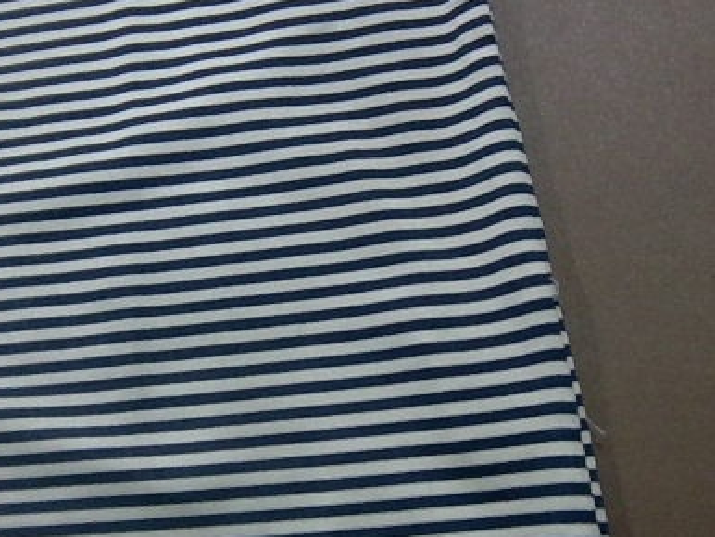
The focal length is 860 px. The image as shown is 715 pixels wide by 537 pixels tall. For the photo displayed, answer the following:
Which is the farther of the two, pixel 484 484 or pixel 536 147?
pixel 536 147

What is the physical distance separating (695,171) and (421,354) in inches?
3.42

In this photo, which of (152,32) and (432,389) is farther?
(152,32)

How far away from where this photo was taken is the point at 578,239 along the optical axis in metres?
0.222

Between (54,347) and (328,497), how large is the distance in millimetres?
91

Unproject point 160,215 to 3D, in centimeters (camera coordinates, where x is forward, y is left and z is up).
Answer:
(25.3, 5.6, 1.5)

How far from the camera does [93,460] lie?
232 mm

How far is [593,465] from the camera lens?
199mm

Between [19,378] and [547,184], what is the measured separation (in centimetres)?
15.6

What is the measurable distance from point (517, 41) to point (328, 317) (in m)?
0.094

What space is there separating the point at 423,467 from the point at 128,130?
134mm

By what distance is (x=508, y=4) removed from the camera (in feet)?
0.809

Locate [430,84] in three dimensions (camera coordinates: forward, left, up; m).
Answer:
(0.240, -0.020, 0.051)

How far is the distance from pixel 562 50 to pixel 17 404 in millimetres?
180

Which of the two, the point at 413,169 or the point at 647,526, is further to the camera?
the point at 413,169

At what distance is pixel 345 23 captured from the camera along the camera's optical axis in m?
0.256

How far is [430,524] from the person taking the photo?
0.205 meters

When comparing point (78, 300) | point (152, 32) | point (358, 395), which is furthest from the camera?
point (152, 32)

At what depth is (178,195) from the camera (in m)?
0.254

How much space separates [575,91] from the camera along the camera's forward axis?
0.770 feet

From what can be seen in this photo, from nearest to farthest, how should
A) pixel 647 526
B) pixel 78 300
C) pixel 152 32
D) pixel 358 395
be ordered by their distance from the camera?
1. pixel 647 526
2. pixel 358 395
3. pixel 78 300
4. pixel 152 32

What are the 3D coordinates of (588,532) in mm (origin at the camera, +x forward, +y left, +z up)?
(192, -53, -61)

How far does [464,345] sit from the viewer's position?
0.704ft
